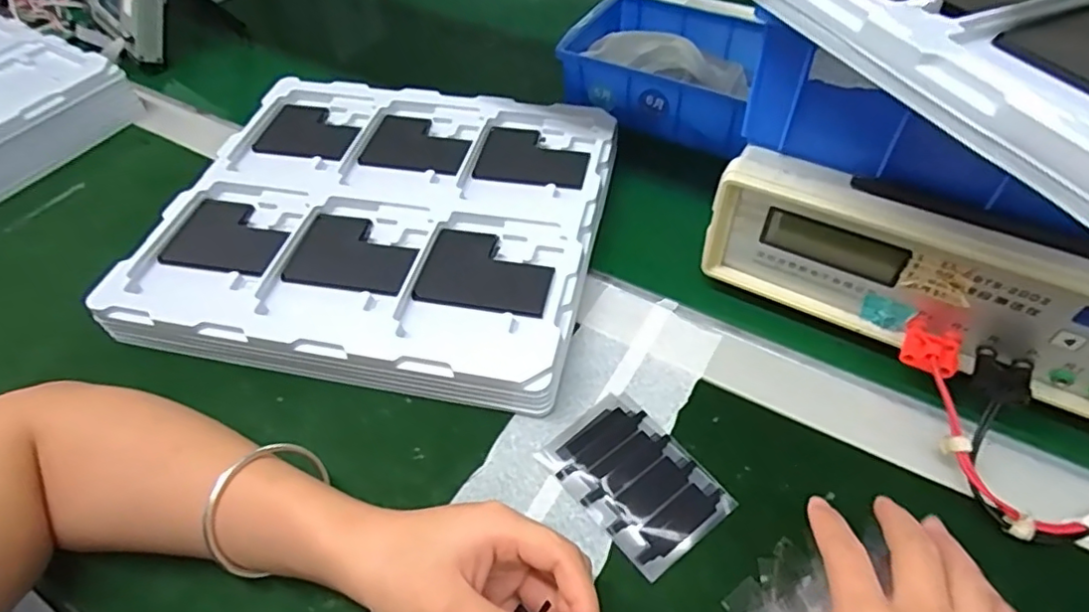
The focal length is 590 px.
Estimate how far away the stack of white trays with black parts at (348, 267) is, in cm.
46.4
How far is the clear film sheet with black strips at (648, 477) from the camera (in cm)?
34.3
